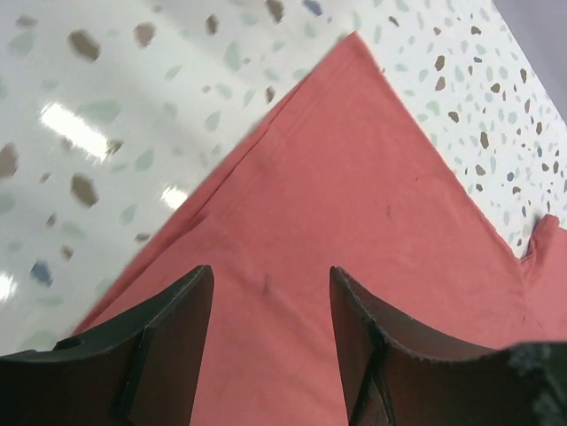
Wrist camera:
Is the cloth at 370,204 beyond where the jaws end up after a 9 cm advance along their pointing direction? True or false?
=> true
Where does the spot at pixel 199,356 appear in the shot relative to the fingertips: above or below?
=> In the shot, the spot at pixel 199,356 is below the fingertips.
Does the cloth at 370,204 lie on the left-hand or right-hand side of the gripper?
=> The answer is right.
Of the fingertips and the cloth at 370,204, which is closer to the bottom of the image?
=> The fingertips are nearer the bottom of the image than the cloth at 370,204.
